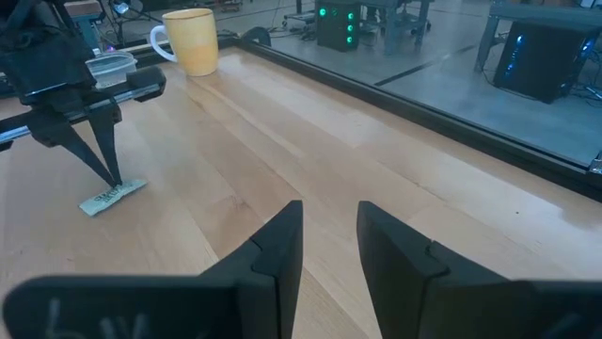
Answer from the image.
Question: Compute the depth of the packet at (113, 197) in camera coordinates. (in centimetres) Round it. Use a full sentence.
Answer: From the viewpoint of this photo, the packet at (113, 197) is 30 centimetres away.

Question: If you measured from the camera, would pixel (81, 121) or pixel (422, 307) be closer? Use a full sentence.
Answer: Between pixel (81, 121) and pixel (422, 307), the one closer to the camera is pixel (422, 307).

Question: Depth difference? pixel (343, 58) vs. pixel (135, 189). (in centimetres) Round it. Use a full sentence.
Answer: The additional distance from the camera to pixel (343, 58), beyond pixel (135, 189), is 292 centimetres.

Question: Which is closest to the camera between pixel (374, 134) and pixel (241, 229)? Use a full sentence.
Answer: Between pixel (374, 134) and pixel (241, 229), the one closer to the camera is pixel (241, 229).

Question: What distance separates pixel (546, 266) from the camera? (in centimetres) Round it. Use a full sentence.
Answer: Measured from the camera, pixel (546, 266) is 22 centimetres away.

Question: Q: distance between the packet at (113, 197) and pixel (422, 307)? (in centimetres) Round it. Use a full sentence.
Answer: In the real scene, the packet at (113, 197) and pixel (422, 307) are separated by 32 centimetres, point to point.

